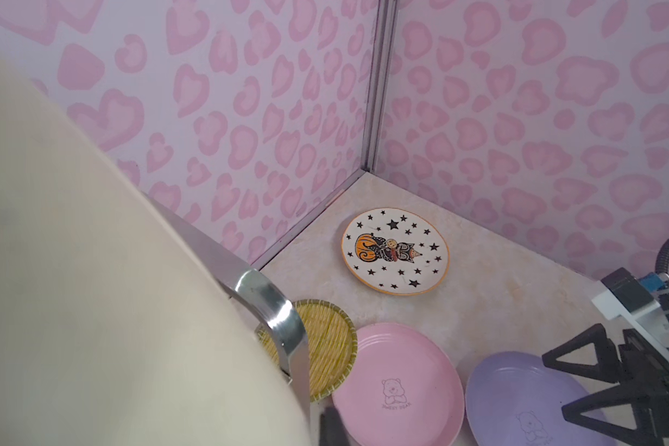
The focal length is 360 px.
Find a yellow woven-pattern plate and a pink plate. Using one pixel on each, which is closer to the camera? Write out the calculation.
Yellow woven-pattern plate: at (327, 323), depth ≈ 62.6 cm
Pink plate: at (400, 395), depth ≈ 56.5 cm
Depths: 56.5 < 62.6
Answer: pink plate
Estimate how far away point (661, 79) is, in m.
0.565
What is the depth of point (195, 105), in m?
0.509
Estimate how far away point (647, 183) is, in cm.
64.3
